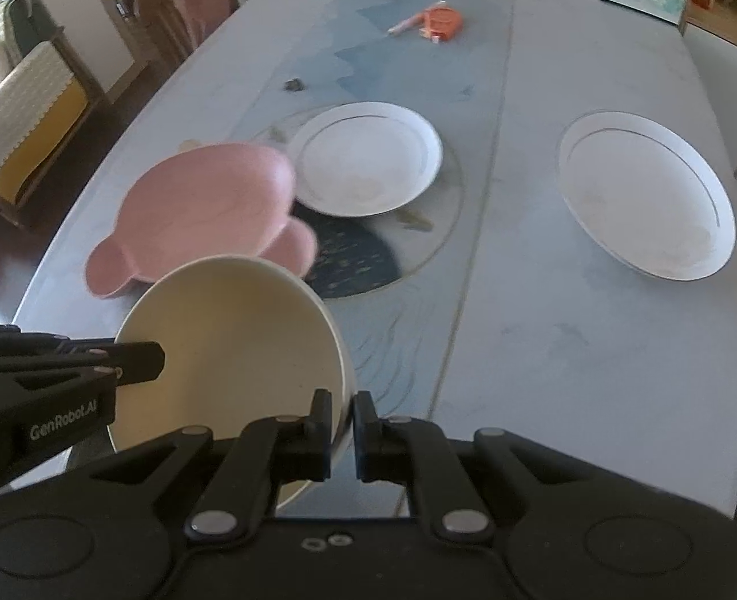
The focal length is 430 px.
(1) Where along the depth axis is pixel (443, 488), counting from the camera? Use a full sentence.
Solution: From the lens, pixel (443, 488) is about 2.7 inches away.
(2) Which of pixel (138, 324) and pixel (517, 122) is the camera farther from? Use a full sentence.
Solution: Seen from the camera, of pixel (138, 324) and pixel (517, 122) the further one is pixel (517, 122).
(3) Tell me if pixel (198, 306) is beyond 10 inches from the camera. Answer yes or no.
Solution: No.
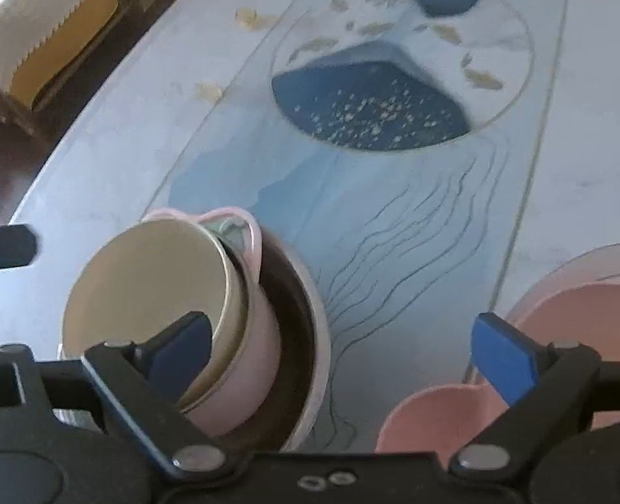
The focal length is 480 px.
(4) Where along the depth axis is pixel (422, 68), counting from the camera? Use a full sentence.
Solution: From the lens, pixel (422, 68) is about 15.8 inches away.
(5) Which of pixel (266, 321) and pixel (301, 222) is the camera farther from? Use a full sentence.
Solution: Seen from the camera, of pixel (266, 321) and pixel (301, 222) the further one is pixel (301, 222).
(6) Tell me if pixel (390, 159) is beyond 7.8 inches from the camera. Answer yes or no.
Solution: Yes.
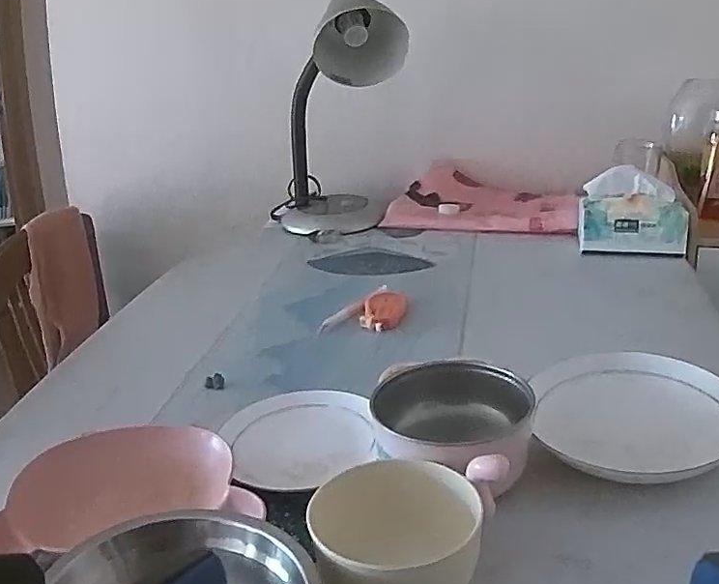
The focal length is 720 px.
(7) Where along the depth axis is pixel (5, 96), counting from the camera? Use a full sentence.
Solution: From the lens, pixel (5, 96) is about 112.6 inches away.
(8) Which of pixel (265, 559) and pixel (478, 253) is the camera farther from? Use a full sentence.
Solution: Seen from the camera, of pixel (265, 559) and pixel (478, 253) the further one is pixel (478, 253).
(9) Tell me if pixel (11, 14) is beyond 47 inches from the camera. Answer yes or no.
Solution: Yes.
